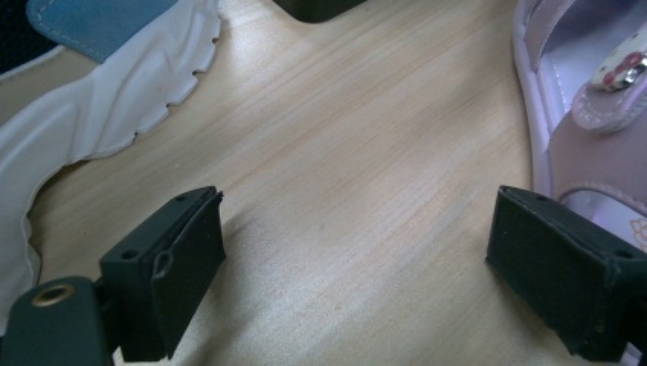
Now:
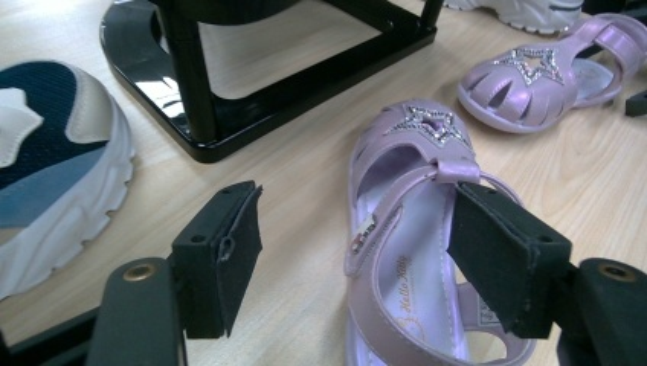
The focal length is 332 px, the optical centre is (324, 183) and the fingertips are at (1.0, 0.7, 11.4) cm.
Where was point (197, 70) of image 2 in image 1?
out of view
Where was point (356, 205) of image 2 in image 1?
[537, 68]
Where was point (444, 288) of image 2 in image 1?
out of view
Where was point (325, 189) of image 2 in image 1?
[476, 57]
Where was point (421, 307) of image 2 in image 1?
out of view
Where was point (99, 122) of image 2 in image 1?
out of view
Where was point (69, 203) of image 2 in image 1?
[150, 42]
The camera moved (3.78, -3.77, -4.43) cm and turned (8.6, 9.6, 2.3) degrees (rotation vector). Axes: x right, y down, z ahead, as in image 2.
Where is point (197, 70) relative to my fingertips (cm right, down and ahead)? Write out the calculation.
Same point in image 1: out of view, so can't triangulate
Estimated depth ≈ 16.2 cm
Right of the camera = (x − centre x) × depth / focal length = (197 − 324) × 16.2 / 332 = -6.2 cm
Down from the camera = (y − centre y) × depth / focal length = (70 − 183) × 16.2 / 332 = -5.5 cm
Offset = (right, down, depth) − fingertips = (-6.2, -5.5, 16.2) − (1.0, 0.7, 11.4) = (-7.2, -6.2, 4.8) cm
Would closing now pinch that exact spot? no
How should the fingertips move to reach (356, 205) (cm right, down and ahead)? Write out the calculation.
Same point in image 1: (537, 68)
Lens distortion: small
With the camera's turn undone = (537, 68) rotated by (-8.6, -9.6, -2.3) degrees = (456, 122)
Parallax in x = 456 − 356 = 100 px
Pixels from centre = 456 − 324 = 132 px
Depth = (focal length × move right − pixels from centre × move ahead) / parallax = (332 × 3.78 − 132 × (-4.43)) / 100 = (1254.96 − (-584.76)) / 100 = 1839.72 / 100 = 18.4 cm
Right of the camera = (x − centre x) × depth / focal length = (356 − 324) × 18.4 / 332 = 1.8 cm
Down from the camera = (y − centre y) × depth / focal length = (205 − 183) × 18.4 / 332 = 1.2 cm
Offset = (right, down, depth) − fingertips = (1.8, 1.2, 18.4) − (1.0, 0.7, 11.4) = (0.8, 0.5, 7.0) cm
Would closing now pinch that exact spot? no
